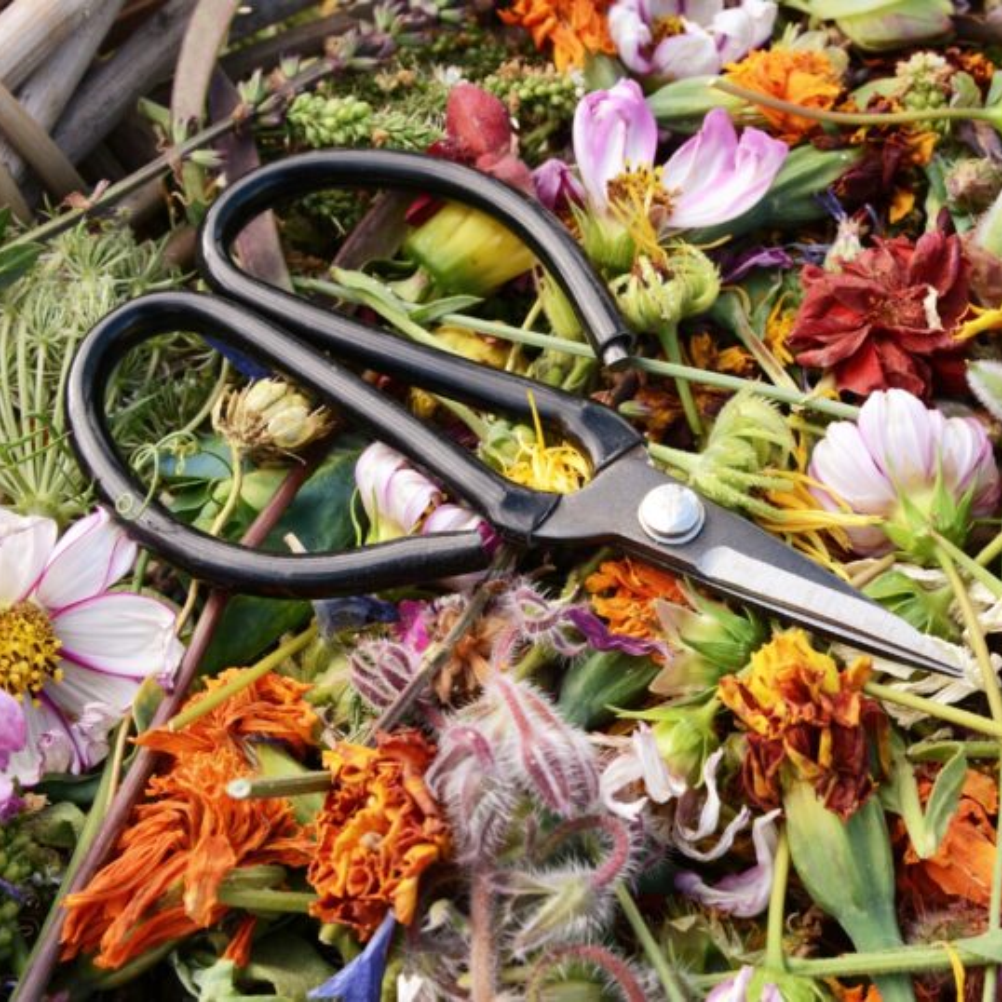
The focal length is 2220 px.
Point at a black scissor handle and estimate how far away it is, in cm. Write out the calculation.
Position in the image: (416, 356)
Edges: (224, 190), (641, 440)
Apparent size = √((641 - 224)² + (440 - 190)²) = 486 px
True size ≈ 9.5 cm
Depth = focal length × true size / apparent size = 2220 × 9.5 / 486 = 43.4 cm
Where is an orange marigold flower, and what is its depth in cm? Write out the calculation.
Position in the image: (196, 829)
Edges: (97, 961), (298, 684)
Apparent size = √((298 - 97)² + (961 - 684)²) = 342 px
True size ≈ 6.0 cm
Depth = focal length × true size / apparent size = 2220 × 6.0 / 342 = 38.9 cm
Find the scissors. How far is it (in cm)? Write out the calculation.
Position in the image: (501, 503)
Edges: (127, 304), (960, 656)
Apparent size = √((960 - 127)² + (656 - 304)²) = 904 px
True size ≈ 17.0 cm
Depth = focal length × true size / apparent size = 2220 × 17.0 / 904 = 41.7 cm
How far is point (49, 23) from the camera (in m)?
0.462
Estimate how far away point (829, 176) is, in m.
0.468
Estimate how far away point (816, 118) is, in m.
0.461
